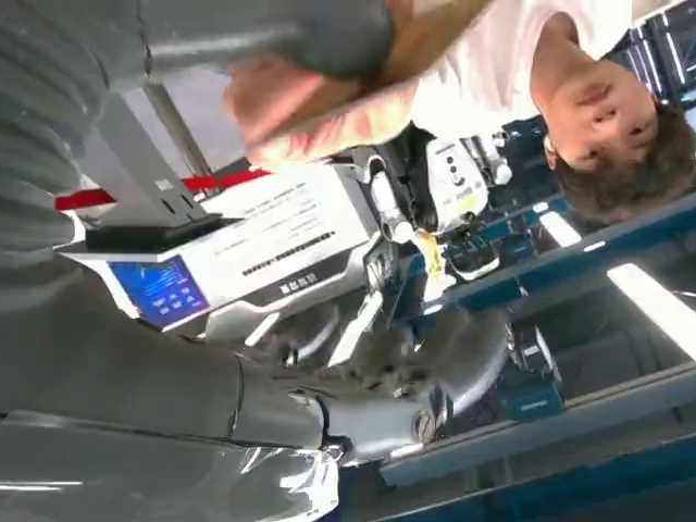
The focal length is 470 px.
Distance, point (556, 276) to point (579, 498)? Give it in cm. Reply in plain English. The direct distance between point (556, 276) and point (579, 498) works out to 227.9 cm.
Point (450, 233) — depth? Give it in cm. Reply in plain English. From the viewpoint of this photo, point (450, 233) is 213.0 cm away.
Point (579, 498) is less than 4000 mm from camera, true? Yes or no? Yes
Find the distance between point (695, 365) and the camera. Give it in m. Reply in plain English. From where the picture was taken, point (695, 365) is about 1.952 m away.
